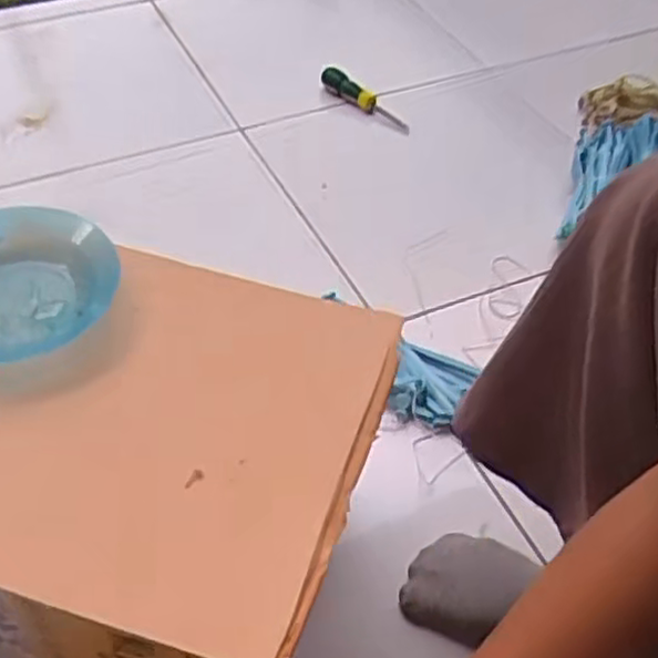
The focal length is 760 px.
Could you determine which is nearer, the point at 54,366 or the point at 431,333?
the point at 54,366

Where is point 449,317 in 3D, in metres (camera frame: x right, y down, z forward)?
(0.123, -0.010, 0.805)

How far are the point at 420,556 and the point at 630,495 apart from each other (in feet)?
1.038

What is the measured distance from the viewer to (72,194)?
98.4 cm

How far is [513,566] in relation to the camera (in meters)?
0.600

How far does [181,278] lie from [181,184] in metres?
0.578

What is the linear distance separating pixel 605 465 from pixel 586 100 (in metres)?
0.699

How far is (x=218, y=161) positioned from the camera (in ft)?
3.296

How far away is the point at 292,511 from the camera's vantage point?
463 millimetres

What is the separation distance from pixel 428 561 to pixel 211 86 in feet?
3.165

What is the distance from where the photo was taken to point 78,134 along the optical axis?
128.1 centimetres

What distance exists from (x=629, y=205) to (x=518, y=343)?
0.121m

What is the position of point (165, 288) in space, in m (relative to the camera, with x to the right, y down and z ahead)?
(-0.101, -0.024, 0.462)

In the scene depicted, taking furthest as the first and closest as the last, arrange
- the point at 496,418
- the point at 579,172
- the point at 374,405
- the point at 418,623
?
the point at 579,172 → the point at 418,623 → the point at 496,418 → the point at 374,405

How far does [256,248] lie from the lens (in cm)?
117.6

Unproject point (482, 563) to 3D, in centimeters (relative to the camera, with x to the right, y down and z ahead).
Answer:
(12.1, 18.7, 60.4)

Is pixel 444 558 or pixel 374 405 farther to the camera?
pixel 444 558

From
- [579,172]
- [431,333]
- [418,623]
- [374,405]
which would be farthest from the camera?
[579,172]

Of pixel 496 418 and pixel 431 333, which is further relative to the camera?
pixel 431 333

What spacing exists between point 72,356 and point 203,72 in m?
0.952

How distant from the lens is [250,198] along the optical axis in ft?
3.558

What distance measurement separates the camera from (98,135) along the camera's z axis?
1.329 metres

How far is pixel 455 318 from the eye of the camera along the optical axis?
801 millimetres
